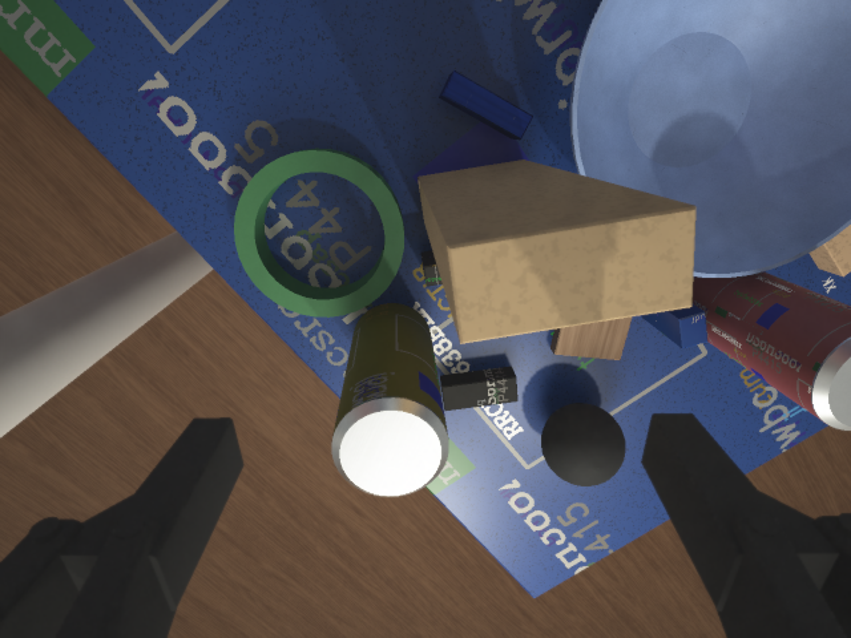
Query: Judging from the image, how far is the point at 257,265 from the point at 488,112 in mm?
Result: 159 mm
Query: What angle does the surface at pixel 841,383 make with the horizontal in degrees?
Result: 0°
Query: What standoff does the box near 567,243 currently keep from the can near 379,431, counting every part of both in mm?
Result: 55 mm
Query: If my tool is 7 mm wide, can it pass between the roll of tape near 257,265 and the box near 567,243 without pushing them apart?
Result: yep
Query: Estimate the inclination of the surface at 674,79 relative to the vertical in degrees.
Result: 90°
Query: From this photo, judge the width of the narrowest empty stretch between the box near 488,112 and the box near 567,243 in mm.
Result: 13 mm
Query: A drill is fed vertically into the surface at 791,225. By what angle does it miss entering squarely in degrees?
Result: 59°
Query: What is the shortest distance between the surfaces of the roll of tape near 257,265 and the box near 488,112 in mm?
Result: 56 mm
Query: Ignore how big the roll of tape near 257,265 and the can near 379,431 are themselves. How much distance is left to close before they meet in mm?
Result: 8 mm
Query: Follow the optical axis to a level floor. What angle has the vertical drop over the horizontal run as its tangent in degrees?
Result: 69°
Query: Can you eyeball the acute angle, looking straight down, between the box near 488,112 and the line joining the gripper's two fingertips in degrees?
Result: 28°
